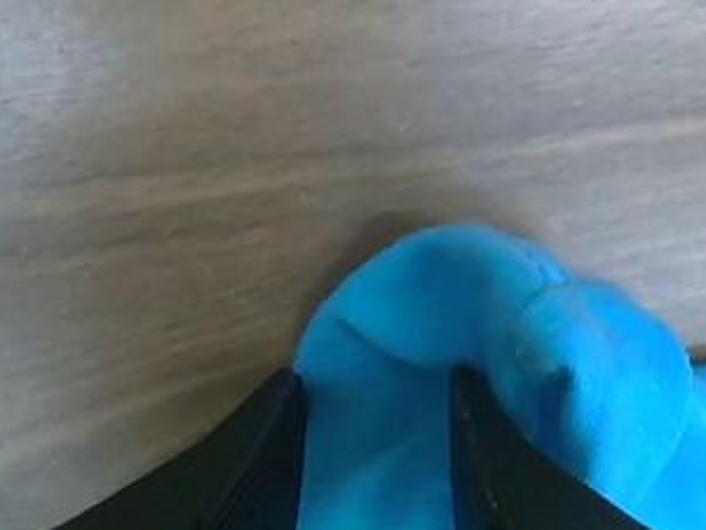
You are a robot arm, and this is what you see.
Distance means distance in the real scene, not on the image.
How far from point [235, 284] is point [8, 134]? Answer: Around 0.040 m.
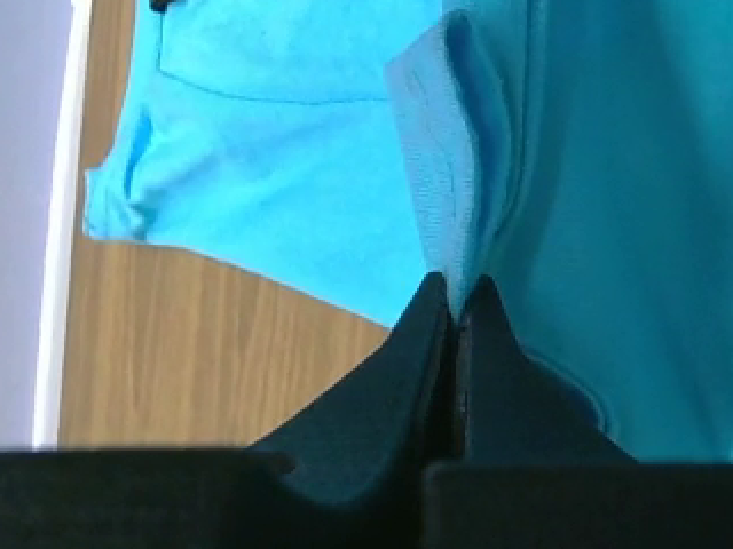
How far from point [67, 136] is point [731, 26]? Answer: Around 0.357 m.
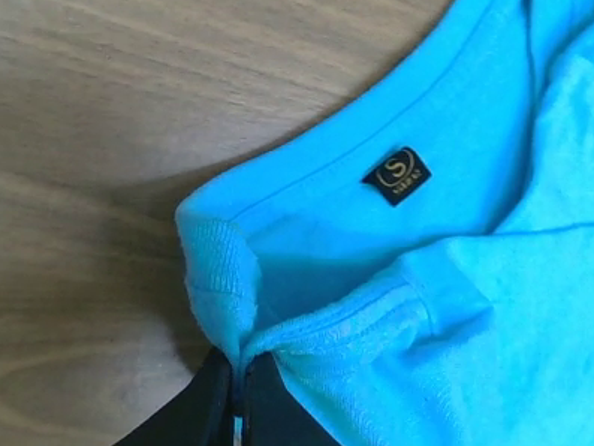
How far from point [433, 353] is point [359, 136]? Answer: Around 0.075 m.
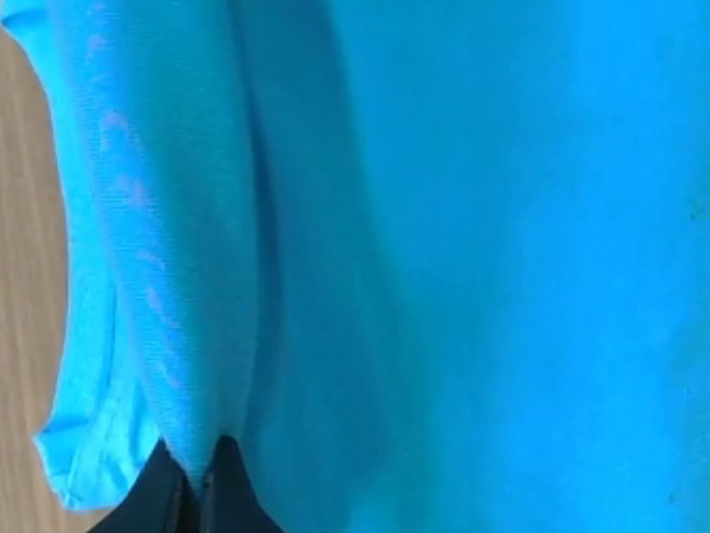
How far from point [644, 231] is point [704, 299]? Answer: Around 0.020 m.
